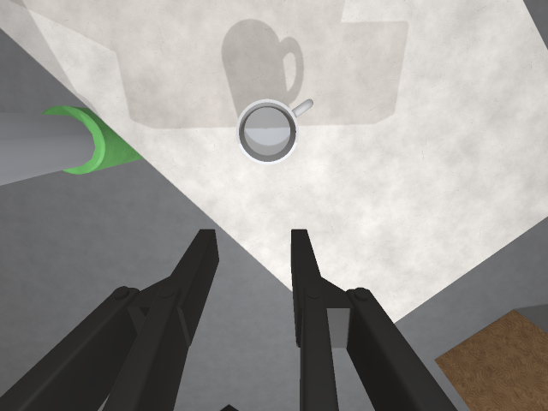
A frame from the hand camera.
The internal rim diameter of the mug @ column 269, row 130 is 2.6 inches.
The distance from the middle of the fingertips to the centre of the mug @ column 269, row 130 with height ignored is 1.9 inches.
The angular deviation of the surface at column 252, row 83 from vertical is 90 deg.
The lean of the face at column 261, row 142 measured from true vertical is 90 deg.
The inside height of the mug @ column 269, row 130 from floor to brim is 2.5 inches.
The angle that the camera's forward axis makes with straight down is 18 deg.
